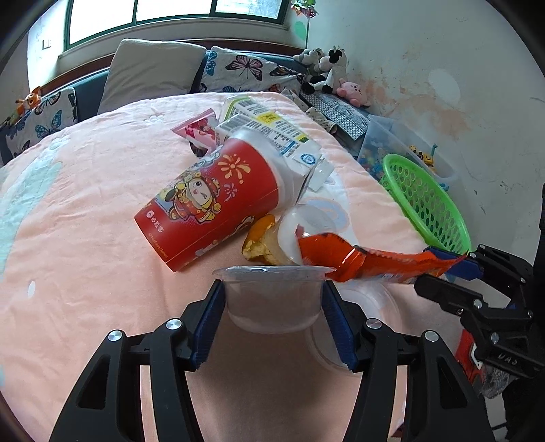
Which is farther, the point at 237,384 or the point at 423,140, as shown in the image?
the point at 423,140

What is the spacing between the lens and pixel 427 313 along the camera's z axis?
7.15 inches

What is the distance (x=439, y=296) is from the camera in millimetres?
101

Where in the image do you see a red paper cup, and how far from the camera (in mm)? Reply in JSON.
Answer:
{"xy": [211, 204], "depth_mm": 140}

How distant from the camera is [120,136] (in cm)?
26.8

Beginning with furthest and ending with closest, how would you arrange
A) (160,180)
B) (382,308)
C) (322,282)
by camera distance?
(160,180)
(382,308)
(322,282)

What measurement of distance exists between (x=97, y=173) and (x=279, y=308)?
0.980 feet

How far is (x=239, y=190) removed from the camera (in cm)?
14.8

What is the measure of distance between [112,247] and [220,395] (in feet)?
0.538

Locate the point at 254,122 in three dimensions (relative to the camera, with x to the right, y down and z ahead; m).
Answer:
(-0.018, -0.117, 0.202)

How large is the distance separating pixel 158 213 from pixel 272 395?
155 mm

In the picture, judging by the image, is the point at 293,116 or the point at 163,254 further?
the point at 293,116

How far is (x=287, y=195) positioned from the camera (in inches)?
7.14

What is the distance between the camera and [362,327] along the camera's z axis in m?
0.073

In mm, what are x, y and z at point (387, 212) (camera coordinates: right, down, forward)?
(164, -27, 264)

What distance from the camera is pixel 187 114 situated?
339 millimetres

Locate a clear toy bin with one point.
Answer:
(392, 143)

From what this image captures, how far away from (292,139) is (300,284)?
0.152 m

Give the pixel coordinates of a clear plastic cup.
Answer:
(273, 296)

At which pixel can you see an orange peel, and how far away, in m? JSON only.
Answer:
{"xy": [261, 241], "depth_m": 0.172}

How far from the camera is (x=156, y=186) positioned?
0.707ft
